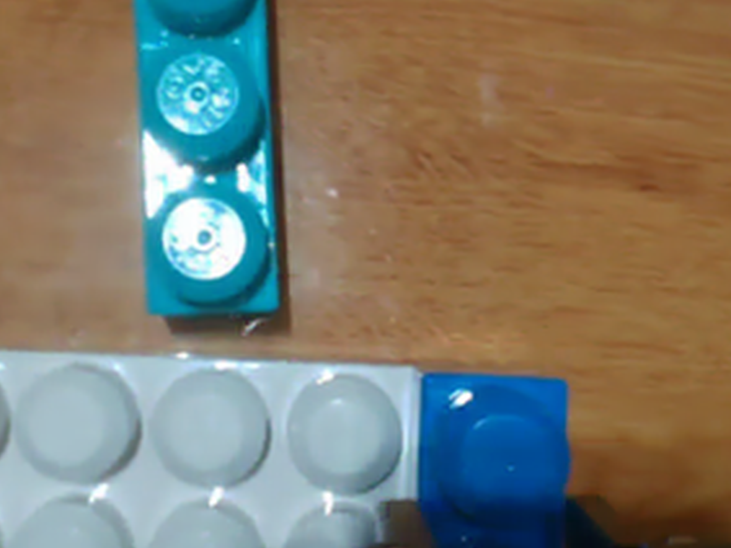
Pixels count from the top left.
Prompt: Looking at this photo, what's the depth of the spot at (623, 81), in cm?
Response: 32 cm

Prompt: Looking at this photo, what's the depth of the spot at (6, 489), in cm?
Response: 28 cm

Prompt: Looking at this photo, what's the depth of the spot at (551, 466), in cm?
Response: 23 cm

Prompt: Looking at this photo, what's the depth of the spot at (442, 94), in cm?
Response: 31 cm

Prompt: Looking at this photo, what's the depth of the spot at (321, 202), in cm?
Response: 31 cm

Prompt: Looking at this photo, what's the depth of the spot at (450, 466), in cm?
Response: 23 cm

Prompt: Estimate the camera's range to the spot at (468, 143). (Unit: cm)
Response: 31 cm

